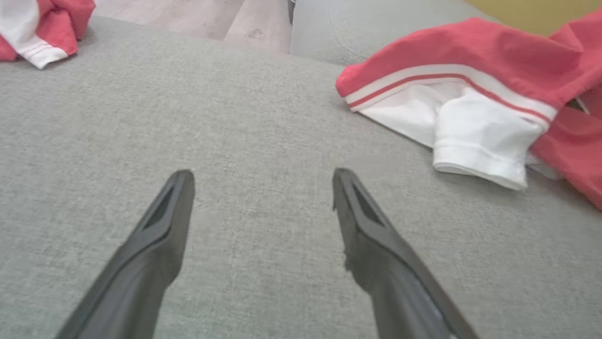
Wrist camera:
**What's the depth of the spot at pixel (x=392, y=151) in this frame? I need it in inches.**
Maybe 9.9 inches.

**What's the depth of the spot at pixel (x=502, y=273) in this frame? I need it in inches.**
Maybe 7.6 inches.

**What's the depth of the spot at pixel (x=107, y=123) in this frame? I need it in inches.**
Maybe 7.9 inches.

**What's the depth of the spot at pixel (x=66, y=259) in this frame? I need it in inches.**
Maybe 5.3 inches.

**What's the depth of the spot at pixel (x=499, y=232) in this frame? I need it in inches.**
Maybe 8.4 inches.

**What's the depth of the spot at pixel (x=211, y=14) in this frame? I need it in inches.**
Maybe 60.2 inches.

